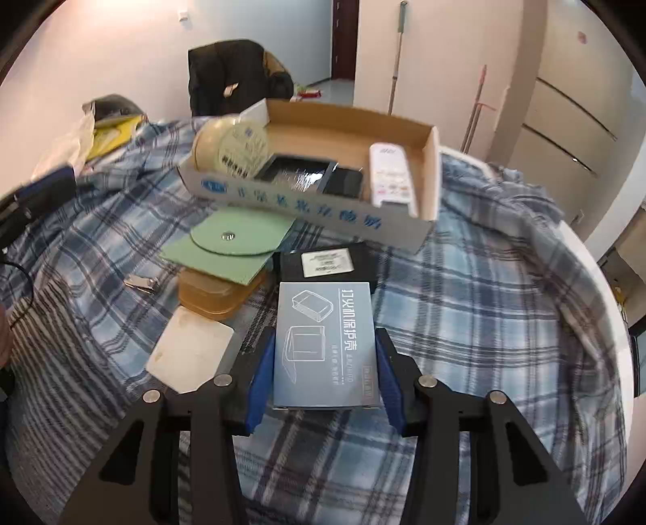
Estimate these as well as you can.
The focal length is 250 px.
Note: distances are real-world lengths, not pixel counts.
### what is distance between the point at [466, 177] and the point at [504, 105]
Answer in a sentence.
Going straight from the point at [466, 177] to the point at [504, 105] covers 138.8 cm.

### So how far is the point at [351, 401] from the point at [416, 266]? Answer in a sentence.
Measured point to point, the point at [351, 401] and the point at [416, 266] are 12.4 cm apart.

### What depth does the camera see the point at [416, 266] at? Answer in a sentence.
The distance from the camera to the point at [416, 266] comes out to 18.5 cm.

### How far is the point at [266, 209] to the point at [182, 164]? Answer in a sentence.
The actual distance between the point at [266, 209] and the point at [182, 164] is close to 10.6 cm.

